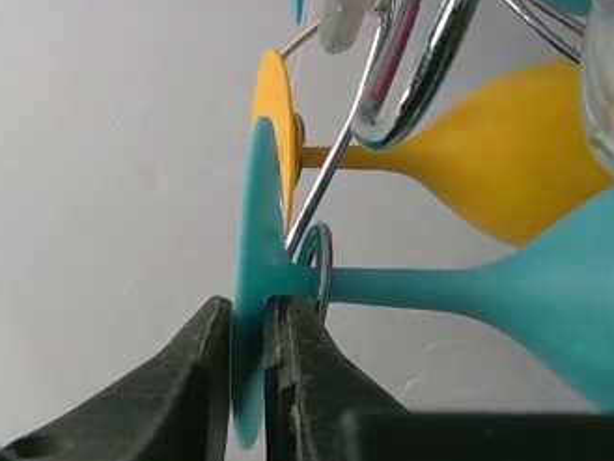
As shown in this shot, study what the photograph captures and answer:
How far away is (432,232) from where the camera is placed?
1.793 ft

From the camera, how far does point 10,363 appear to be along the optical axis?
1.785ft

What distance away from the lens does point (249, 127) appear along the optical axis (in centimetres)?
52.9

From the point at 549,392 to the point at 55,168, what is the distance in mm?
408

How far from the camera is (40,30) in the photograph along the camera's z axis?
20.24 inches

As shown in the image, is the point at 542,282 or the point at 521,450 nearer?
the point at 521,450

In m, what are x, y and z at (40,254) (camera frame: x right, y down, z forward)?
(-0.197, 0.018, 0.536)

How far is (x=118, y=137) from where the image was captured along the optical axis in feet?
1.730

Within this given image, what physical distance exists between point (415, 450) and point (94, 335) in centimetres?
53.7

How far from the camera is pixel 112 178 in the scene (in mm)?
531

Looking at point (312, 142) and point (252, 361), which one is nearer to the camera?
point (252, 361)

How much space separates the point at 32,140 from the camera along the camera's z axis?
52.5 cm

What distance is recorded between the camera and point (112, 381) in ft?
1.804

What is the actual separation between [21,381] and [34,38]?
25.3 centimetres

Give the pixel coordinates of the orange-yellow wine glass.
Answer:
(512,174)

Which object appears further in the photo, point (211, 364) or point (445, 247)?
point (445, 247)

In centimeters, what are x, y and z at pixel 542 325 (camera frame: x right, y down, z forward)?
(5.5, 2.2, 17.3)

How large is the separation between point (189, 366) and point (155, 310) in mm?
455
